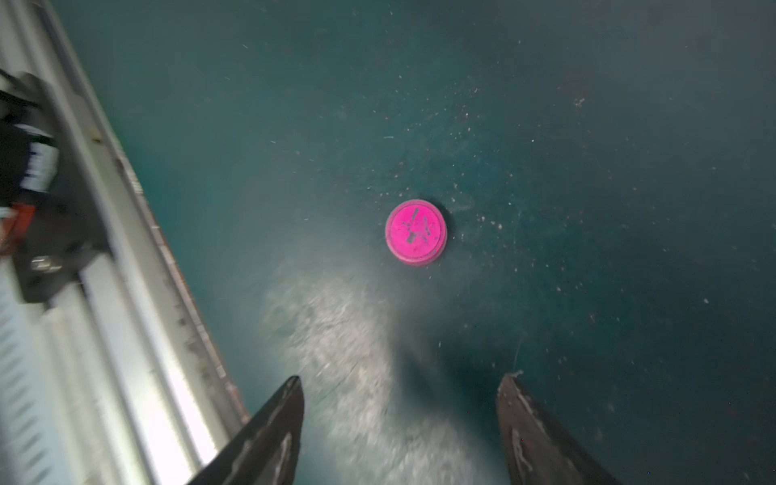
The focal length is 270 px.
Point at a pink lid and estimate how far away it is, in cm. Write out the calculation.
Position in the image: (416, 231)
Edges: (385, 232), (446, 232)
Apparent size = 446 - 385 = 61 px
Physical size ~ 3.3 cm
Distance = focal length * physical size / apparent size = 270 * 3.3 / 61 = 14.6 cm
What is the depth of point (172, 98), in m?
0.22
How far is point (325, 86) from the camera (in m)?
0.19
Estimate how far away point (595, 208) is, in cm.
14.3
